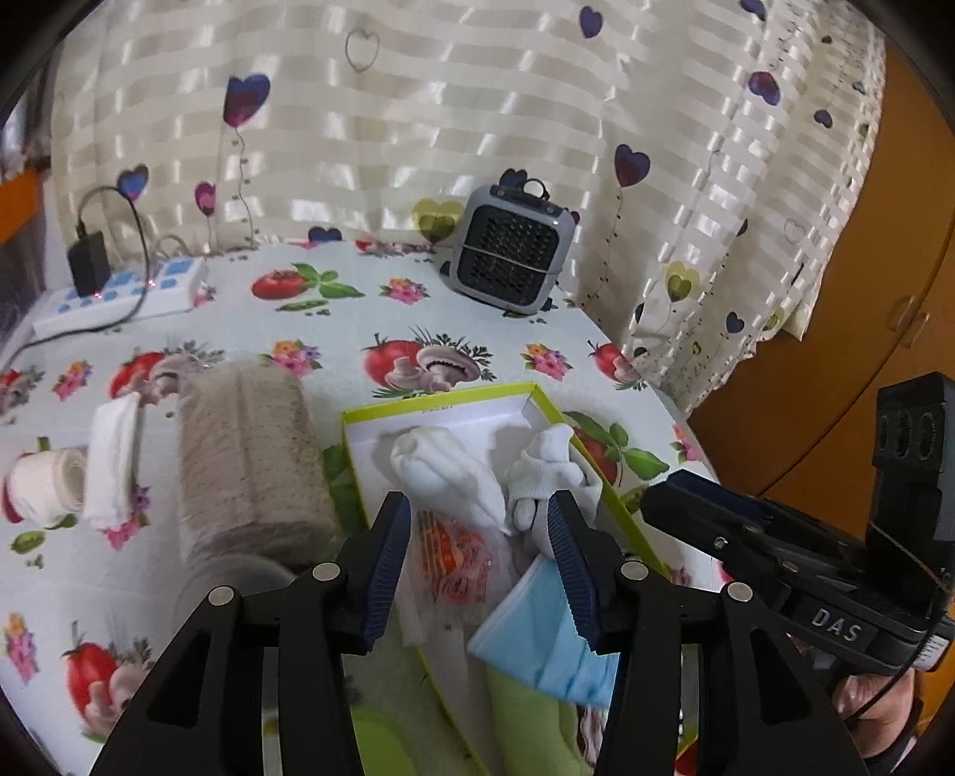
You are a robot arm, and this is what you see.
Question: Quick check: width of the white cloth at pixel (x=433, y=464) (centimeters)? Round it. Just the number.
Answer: 3

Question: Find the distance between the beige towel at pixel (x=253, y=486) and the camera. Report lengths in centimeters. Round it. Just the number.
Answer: 14

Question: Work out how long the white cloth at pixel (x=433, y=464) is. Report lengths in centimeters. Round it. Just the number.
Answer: 7

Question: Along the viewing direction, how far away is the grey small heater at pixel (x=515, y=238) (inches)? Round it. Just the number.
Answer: 14

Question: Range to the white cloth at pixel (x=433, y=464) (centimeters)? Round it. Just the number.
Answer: 18

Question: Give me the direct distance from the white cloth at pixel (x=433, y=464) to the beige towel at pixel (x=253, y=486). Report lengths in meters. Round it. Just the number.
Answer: 0.09

